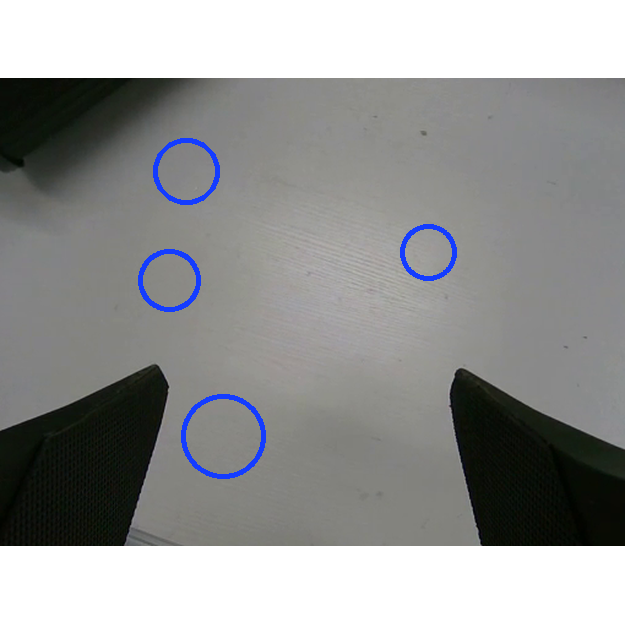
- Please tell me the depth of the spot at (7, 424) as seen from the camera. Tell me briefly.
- About 0.50 m from the camera.
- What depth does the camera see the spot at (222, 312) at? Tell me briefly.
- Its depth is about 0.50 m.
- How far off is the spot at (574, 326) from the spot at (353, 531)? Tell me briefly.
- Estimated: 0.30 m.
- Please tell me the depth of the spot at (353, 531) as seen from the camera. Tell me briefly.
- About 0.46 m.
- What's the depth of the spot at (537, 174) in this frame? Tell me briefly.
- About 0.50 m.
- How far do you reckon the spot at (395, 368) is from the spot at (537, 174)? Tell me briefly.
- Around 0.25 m, point to point.
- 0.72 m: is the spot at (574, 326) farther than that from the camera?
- nope
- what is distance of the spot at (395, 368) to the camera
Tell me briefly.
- Estimated at 0.48 m.
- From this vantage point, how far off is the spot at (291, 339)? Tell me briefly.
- Roughly 0.49 m from the viewpoint.
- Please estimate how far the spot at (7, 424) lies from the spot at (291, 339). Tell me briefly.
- Approximately 0.31 m.
